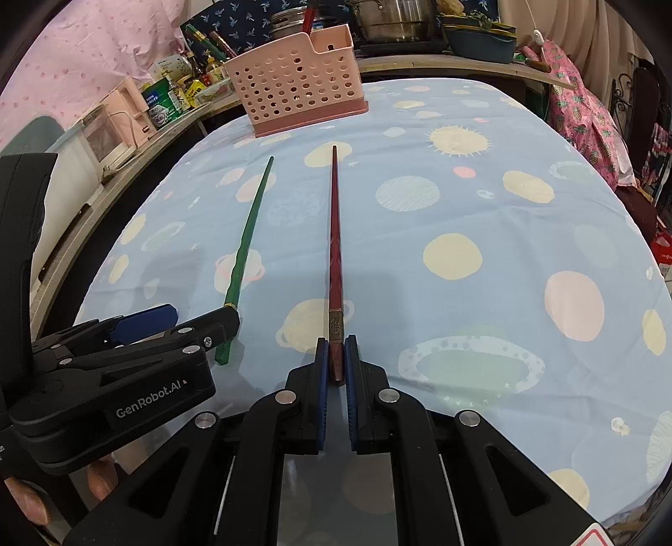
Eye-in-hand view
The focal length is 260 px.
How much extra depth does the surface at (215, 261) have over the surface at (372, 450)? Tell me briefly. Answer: 13.4 cm farther.
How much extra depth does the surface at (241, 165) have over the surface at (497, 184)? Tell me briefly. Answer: 12.9 cm farther.
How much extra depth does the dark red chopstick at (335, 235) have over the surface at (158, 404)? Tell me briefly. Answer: 10.5 cm farther.
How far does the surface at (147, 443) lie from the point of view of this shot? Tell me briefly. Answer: Close to 11.4 cm.
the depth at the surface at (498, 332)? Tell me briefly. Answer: 11.0 cm, roughly.
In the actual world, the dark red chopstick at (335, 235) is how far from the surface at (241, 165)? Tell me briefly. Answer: Just about 21.2 cm.
